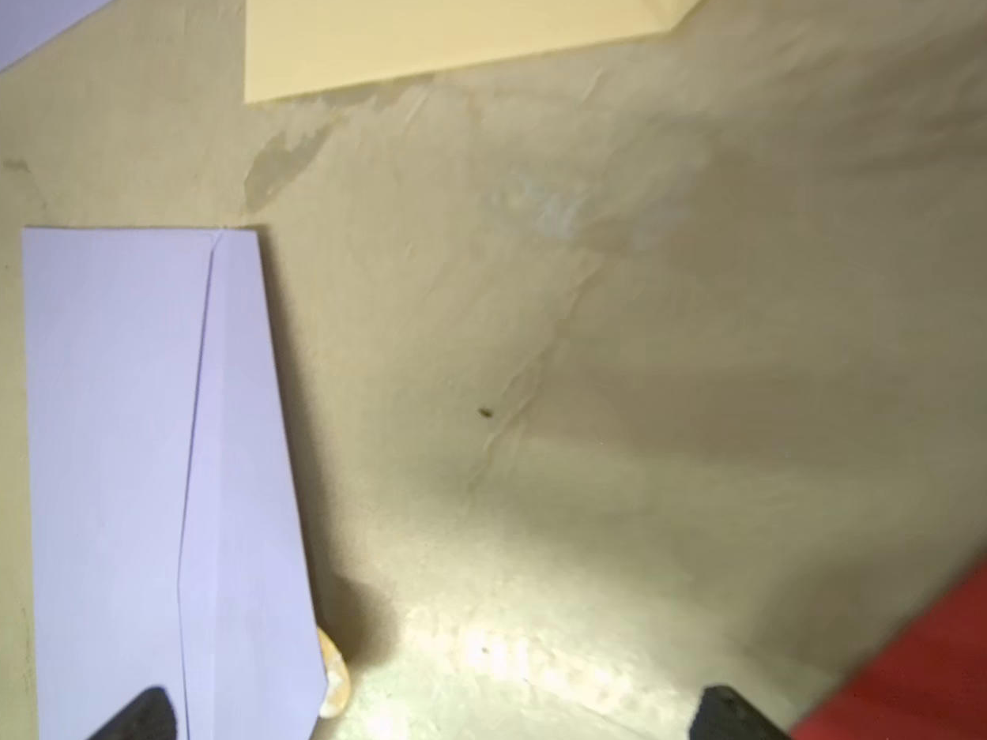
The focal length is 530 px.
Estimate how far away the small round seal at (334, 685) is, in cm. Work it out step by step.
Physical size ≈ 2.2 cm
Edge pixels: (333, 641), (335, 717)
Size in pixels = sqrt((335 - 333)^2 + (717 - 641)^2) = 76 px
Distance from the camera = focal length * physical size / size in pixels = 530 * 2.2 / 76 = 15.3 cm
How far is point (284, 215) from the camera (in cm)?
15.3
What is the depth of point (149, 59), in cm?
17.2
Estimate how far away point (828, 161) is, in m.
0.096
